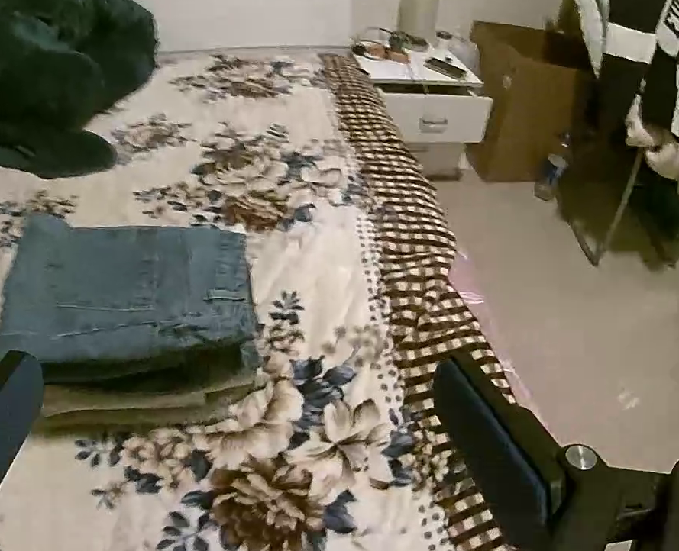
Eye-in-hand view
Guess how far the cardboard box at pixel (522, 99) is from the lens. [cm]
178.0 centimetres

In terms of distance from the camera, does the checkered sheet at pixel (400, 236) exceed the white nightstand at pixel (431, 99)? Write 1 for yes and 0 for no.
0

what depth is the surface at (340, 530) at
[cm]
58.7 centimetres

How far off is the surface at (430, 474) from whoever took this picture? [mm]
655 millimetres

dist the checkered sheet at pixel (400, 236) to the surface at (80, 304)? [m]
0.668 metres

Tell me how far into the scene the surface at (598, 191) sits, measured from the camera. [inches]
84.2 inches

